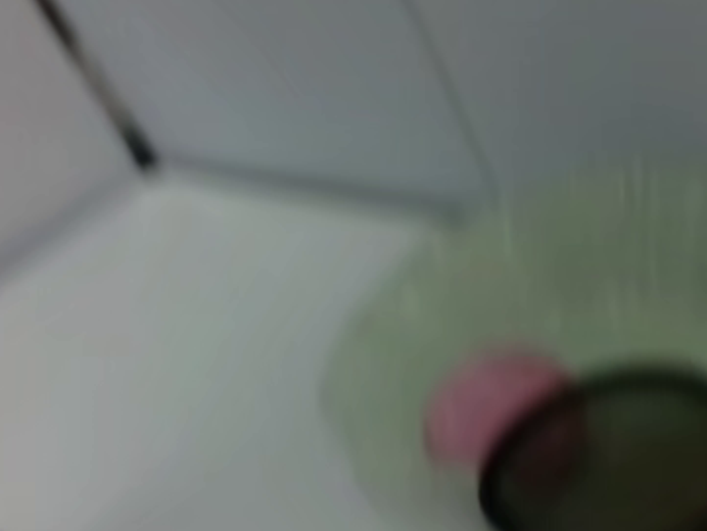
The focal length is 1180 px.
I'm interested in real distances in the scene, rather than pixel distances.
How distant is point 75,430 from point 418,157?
266mm

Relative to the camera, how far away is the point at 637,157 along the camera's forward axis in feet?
1.843

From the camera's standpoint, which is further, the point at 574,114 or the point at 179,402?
the point at 179,402

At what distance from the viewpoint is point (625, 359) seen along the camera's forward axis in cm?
54.7

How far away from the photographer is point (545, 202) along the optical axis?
0.596 metres

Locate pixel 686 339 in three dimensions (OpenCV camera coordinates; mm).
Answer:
(151, 34, 534)

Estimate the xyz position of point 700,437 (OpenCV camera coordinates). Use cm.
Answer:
(10.7, 5.3, 36.2)

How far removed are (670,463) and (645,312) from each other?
199 mm

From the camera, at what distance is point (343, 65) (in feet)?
2.274

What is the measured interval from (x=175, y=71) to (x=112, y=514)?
0.349m

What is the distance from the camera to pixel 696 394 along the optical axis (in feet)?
1.196

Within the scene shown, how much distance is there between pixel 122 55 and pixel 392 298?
399 mm

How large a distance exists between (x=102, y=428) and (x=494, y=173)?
28.0 cm

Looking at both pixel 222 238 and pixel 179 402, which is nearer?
pixel 179 402

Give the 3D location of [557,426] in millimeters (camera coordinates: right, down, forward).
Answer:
(66, 52, 380)

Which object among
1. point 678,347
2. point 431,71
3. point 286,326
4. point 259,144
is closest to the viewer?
point 678,347

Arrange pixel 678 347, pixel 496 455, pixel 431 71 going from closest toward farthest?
pixel 496 455 < pixel 678 347 < pixel 431 71

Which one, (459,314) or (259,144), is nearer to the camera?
(459,314)

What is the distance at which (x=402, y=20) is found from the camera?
2.052 ft

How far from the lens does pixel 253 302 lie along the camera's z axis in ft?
2.555

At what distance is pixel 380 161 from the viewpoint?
732mm

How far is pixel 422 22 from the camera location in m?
0.614

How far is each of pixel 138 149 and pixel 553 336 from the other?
51.5cm
